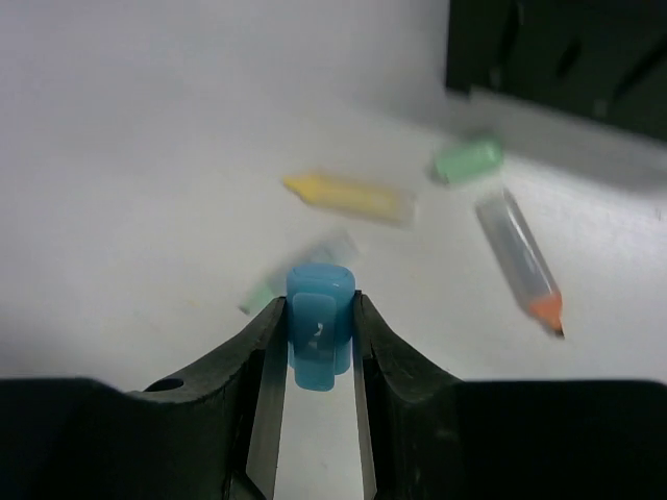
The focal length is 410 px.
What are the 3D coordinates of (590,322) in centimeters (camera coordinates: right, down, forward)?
(16.7, 4.5, 26.7)

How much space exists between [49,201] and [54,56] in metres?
0.13

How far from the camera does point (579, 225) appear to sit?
0.886 feet

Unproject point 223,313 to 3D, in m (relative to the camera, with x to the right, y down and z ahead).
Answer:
(-0.087, 0.047, 0.321)

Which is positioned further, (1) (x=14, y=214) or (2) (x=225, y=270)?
(1) (x=14, y=214)

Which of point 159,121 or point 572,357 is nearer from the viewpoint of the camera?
point 572,357

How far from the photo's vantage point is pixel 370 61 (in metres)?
0.30

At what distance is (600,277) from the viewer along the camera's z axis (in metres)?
0.27

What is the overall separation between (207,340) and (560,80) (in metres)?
0.30

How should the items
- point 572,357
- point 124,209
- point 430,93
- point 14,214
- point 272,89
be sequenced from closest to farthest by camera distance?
point 572,357 < point 430,93 < point 272,89 < point 124,209 < point 14,214

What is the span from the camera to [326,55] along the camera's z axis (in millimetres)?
309

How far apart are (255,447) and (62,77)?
1.328 feet

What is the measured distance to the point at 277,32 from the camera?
0.32m

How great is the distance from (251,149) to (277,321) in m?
0.23

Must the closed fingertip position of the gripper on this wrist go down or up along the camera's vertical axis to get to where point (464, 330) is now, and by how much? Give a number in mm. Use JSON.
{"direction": "down", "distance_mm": 34}

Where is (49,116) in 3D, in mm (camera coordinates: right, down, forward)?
(-253, -121, 360)

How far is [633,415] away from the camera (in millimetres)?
32

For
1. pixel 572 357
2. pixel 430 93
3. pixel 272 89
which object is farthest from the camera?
pixel 272 89

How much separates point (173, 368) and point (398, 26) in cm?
31.4

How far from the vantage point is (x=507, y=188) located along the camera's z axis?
0.917ft

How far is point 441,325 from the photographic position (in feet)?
0.94

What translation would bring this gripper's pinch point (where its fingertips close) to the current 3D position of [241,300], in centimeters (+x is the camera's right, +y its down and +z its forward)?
(-6.8, 1.7, 16.9)

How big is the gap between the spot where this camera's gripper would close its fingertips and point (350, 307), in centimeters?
1.7

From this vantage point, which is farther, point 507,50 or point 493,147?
point 493,147

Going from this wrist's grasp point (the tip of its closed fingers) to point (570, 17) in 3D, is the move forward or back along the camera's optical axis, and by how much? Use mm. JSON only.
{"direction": "forward", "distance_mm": 28}

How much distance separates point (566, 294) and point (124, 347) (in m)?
0.34

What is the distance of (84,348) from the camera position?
0.35 m
